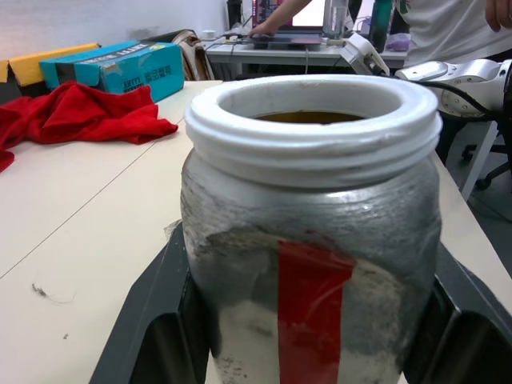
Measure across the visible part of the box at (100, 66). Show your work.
Physical size ≈ 29.8 cm
Endpoints: (41, 62), (183, 73)
Apparent size = √((183 - 41)² + (73 - 62)²) = 142 px
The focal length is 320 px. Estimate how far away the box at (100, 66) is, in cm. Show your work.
Distance = focal length × physical size / apparent size = 320 × 29.8 / 142 = 67.2 cm
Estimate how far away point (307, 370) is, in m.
0.062
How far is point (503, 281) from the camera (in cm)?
25.3
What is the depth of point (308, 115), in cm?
7.1
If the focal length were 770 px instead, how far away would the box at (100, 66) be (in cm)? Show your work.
Distance = focal length × physical size / apparent size = 770 × 29.8 / 142 = 161.6 cm
